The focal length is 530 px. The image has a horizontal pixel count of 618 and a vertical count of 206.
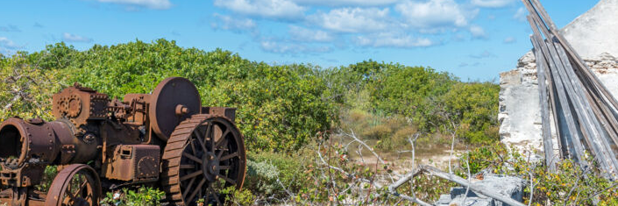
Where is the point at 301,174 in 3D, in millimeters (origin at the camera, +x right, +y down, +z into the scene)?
(-102, 1090, 8136)

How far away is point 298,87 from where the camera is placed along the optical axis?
12.6m

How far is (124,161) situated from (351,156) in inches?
327

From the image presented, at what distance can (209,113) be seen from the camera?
7.87 metres

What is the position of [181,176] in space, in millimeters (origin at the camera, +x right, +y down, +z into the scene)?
(-1618, 942, 6877)

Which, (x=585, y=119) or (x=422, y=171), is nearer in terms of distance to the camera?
(x=422, y=171)

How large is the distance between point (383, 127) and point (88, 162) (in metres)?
12.4

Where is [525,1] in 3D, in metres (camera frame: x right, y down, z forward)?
(3.44, -1.62, 8.22)

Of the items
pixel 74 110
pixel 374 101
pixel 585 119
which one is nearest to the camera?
pixel 74 110

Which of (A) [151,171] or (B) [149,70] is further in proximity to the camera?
(B) [149,70]

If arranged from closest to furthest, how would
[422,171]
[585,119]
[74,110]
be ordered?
[422,171]
[74,110]
[585,119]

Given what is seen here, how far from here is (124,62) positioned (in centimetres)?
1347

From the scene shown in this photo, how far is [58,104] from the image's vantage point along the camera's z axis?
6.34m

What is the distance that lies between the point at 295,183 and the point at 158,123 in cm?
300

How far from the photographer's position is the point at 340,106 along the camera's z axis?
64.5 feet

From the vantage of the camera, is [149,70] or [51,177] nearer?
[51,177]

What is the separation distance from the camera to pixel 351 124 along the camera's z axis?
747 inches

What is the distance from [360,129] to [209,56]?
586 centimetres

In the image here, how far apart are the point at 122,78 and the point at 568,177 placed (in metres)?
10.5

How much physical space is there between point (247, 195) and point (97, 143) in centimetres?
214

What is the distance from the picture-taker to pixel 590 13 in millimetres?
7837

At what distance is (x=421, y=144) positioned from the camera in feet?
52.8

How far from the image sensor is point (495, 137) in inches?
610
